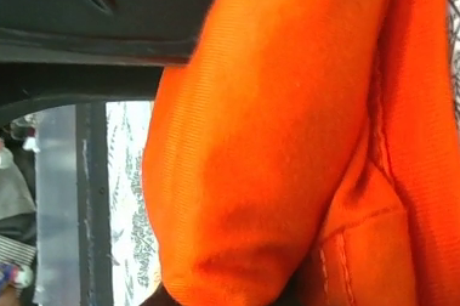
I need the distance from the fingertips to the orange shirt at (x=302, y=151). roughly 0.065 m
